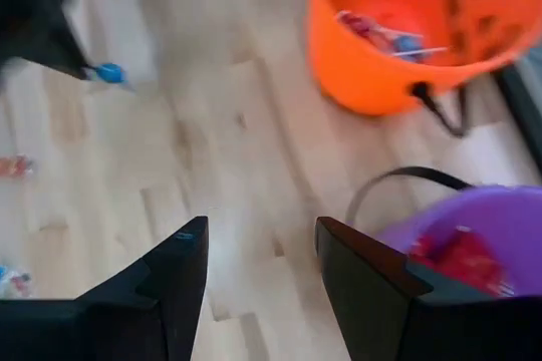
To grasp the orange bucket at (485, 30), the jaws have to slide right.
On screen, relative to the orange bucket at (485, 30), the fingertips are lower.
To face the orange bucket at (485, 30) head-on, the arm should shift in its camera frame up.
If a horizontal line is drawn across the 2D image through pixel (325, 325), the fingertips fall above it.
